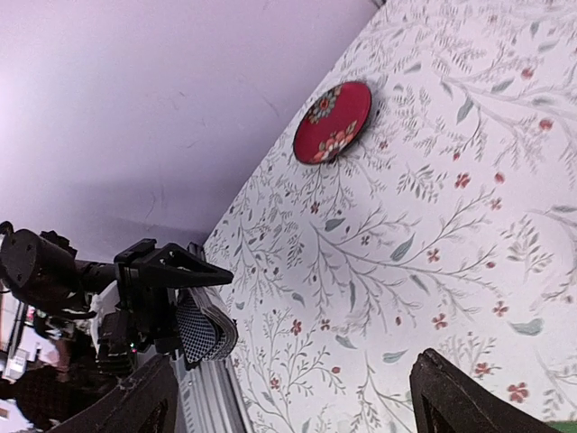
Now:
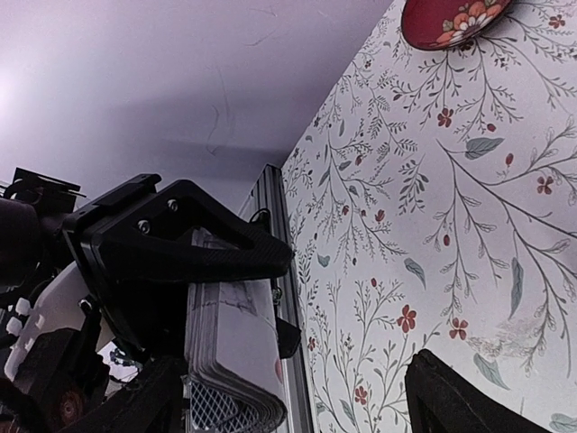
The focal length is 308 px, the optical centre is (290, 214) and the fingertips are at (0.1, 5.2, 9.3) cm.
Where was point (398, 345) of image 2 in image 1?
[293, 344]
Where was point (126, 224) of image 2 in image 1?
[155, 259]
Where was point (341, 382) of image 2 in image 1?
[260, 380]
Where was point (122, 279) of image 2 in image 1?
[149, 287]
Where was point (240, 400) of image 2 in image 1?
[220, 325]
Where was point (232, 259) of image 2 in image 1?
[208, 275]
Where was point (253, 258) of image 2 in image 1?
[218, 275]
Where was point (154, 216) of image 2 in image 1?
[166, 258]
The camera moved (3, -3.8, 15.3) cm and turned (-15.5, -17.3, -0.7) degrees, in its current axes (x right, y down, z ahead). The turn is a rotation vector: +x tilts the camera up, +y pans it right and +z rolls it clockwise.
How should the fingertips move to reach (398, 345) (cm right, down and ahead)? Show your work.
Match in image 1: (293, 344)
Lens distortion: large, but it mostly cancels out here
Corrected for the turn = (293, 344) rotated by (15.5, 17.3, 0.7) degrees = (385, 258)
Parallax in y = 258 - 345 = -87 px
Pixels from centre = 258 - 214 = 44 px
Depth = (focal length * move down - pixels from centre * move ahead) / parallax = (308 * (-3.8) - 44 * 15.3) / (-87) = (-1170.4 - 673.2) / (-87) = -1843.6 / (-87) = 21.2 cm
Right of the camera ~ 8.3 cm
Down from the camera ~ 10.0 cm
Offset = (right, down, depth) - fingertips = (8.3, 10.0, 21.2) - (0.1, 5.2, 9.3) = (8.2, 4.8, 11.9) cm
Between the fingers? no
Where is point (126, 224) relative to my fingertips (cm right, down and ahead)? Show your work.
Match in image 1: (155, 259)
Lens distortion: large, but it mostly cancels out here
Corrected for the turn = (155, 259) rotated by (15.5, 17.3, 0.7) degrees = (256, 173)
Parallax in x = 256 - 126 = 130 px
Pixels from centre = 256 - 290 = -34 px
Depth = (focal length * move right - pixels from centre * move ahead) / parallax = (308 * 3 - (-34) * 15.3) / 130 = (924 - (-520.2)) / 130 = 1444.2 / 130 = 11.1 cm
Right of the camera ~ -6.5 cm
Down from the camera ~ 0.4 cm
Offset = (right, down, depth) - fingertips = (-6.5, 0.4, 11.1) - (0.1, 5.2, 9.3) = (-6.6, -4.8, 1.8) cm
Between the fingers? no
